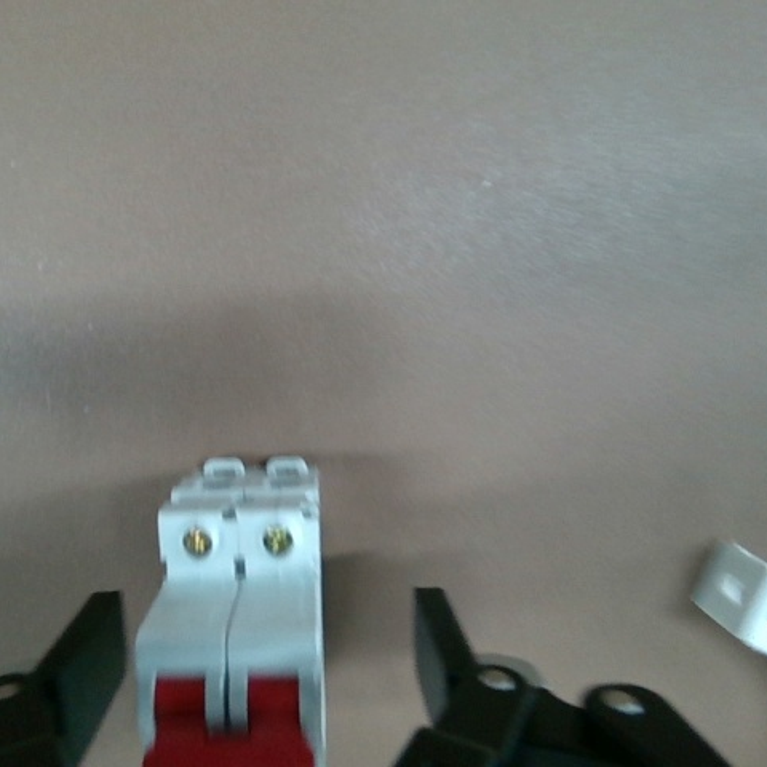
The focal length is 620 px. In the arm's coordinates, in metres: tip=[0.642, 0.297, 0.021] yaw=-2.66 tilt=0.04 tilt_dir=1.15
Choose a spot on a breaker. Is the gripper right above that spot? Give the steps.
Breaker: at (229, 643)
Spot straight below the gripper: (268, 611)
Gap right in the image ≈ -0.003 m
Gap up in the image ≈ 0.018 m (measured parallel to the ground, though from here the point appears below the landing spot)
Image right, in the arm's axes = (cos(yaw), sin(yaw)) = (cos(-2.66), sin(-2.66)) = (-0.886, -0.463)
Image up, in the arm's axes = (-sin(yaw), cos(yaw)) = (0.463, -0.886)
Move = gap right × image right + gap up × image up = -0.003 × (-0.886, -0.463) + 0.018 × (0.463, -0.886) = (0.011, -0.015) m
Target = tip + move = (0.642, 0.297) + (0.011, -0.015) = (0.653, 0.282) m
Distance to move = √(0.011² + (-0.015)²) = 0.019 m
Lined up (within 0.02 m)? 0.019 < 0.02, so yes
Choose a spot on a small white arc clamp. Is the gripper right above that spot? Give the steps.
Small white arc clamp: at (743, 592)
Spot straight below the gripper: (268, 611)
Gap right in the image ≈ 0.128 m
Gap up in the image ≈ 0.003 m
Image right, in the arm's axes = (cos(yaw), sin(yaw)) = (cos(-2.66), sin(-2.66)) = (-0.886, -0.463)
Image up, in the arm's axes = (-sin(yaw), cos(yaw)) = (0.463, -0.886)
Move = gap right × image right + gap up × image up = 0.128 × (-0.886, -0.463) + 0.003 × (0.463, -0.886) = (-0.112, -0.062) m
Target = tip + move = (0.642, 0.297) + (-0.112, -0.062) = (0.530, 0.235) m
Distance to move = √((-0.112)² + (-0.062)²) = 0.128 m
Lined up (within 0.02 m)? 0.128 ≥ 0.02, so no
